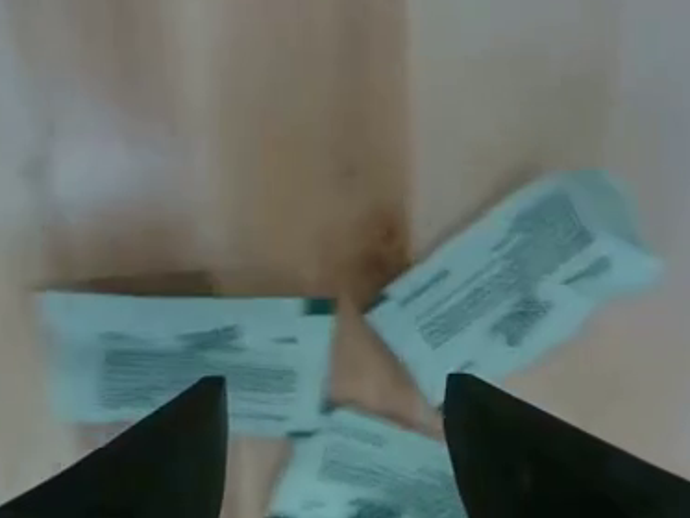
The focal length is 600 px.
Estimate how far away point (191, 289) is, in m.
0.127
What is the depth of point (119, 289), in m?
0.126
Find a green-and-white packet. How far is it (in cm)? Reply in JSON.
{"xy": [498, 298], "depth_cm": 12.9}
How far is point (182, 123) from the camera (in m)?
0.119
